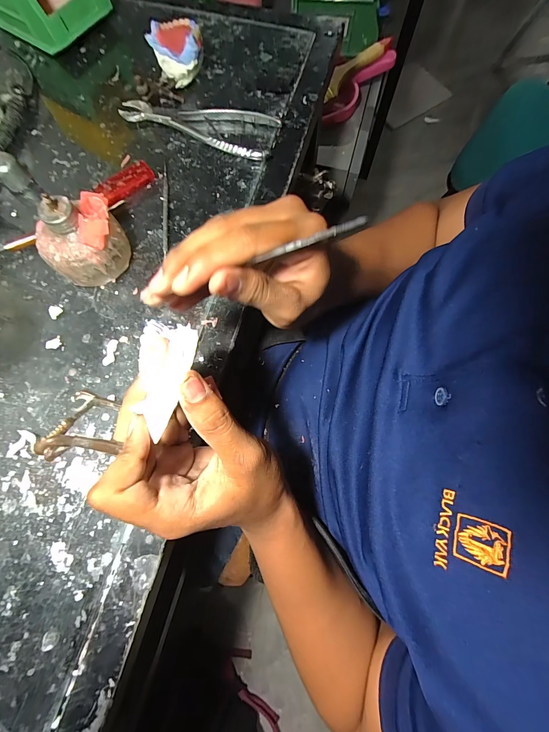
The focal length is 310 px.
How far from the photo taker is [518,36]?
1355mm

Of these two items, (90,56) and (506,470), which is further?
(90,56)

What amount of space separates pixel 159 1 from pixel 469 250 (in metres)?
0.556

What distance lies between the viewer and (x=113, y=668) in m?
0.239

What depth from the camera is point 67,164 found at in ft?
1.188

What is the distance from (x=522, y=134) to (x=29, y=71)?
1.088 metres

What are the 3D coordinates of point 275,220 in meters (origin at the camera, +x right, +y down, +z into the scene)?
(0.000, -0.087, 0.185)

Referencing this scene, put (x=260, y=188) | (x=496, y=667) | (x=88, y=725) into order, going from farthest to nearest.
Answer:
(x=260, y=188), (x=88, y=725), (x=496, y=667)

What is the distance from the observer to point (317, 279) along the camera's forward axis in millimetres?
211

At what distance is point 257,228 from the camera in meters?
0.175

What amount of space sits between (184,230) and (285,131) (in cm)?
18.1

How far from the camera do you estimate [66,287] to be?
0.322 meters

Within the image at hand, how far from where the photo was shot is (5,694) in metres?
0.233

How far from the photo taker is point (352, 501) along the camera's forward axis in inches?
9.68

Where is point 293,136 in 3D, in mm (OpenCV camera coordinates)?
(23, -278, 375)

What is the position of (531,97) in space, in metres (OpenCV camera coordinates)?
(0.651, -0.682, 0.786)

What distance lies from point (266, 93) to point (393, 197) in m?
1.058

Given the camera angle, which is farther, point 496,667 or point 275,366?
point 275,366

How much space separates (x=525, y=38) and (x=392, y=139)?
0.803m

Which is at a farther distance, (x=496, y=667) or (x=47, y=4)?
(x=47, y=4)

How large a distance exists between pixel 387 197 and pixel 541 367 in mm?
1331

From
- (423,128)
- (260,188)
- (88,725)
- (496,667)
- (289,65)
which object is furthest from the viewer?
(423,128)

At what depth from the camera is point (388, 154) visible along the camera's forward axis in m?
1.265
